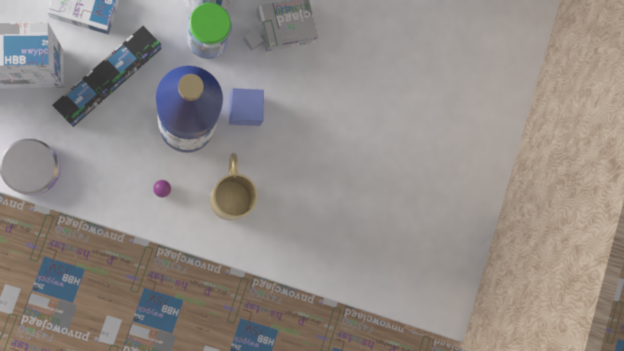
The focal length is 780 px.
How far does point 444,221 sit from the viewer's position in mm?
1310

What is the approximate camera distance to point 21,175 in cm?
116.4

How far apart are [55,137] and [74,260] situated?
0.818m

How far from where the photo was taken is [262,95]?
4.015 feet

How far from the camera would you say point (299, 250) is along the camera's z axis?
1263 mm

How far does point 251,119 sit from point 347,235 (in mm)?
248

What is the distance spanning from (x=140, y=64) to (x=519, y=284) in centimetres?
67.7

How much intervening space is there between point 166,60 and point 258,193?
10.31 inches

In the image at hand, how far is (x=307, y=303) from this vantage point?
2049 millimetres

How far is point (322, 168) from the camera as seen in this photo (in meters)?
1.282

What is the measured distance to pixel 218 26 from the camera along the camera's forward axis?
1173 millimetres

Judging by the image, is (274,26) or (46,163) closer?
(46,163)

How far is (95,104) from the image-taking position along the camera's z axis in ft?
3.962

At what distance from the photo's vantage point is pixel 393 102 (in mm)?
1314

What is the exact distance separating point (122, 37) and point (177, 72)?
29.0cm

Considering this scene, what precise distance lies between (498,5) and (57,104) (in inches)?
30.09

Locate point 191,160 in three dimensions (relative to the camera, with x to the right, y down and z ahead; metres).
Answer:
(-0.193, -0.024, 1.246)

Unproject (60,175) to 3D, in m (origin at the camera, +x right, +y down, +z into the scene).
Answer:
(-0.392, 0.001, 1.208)

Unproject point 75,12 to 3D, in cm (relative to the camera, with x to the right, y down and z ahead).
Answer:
(-36.8, -25.4, 120.7)
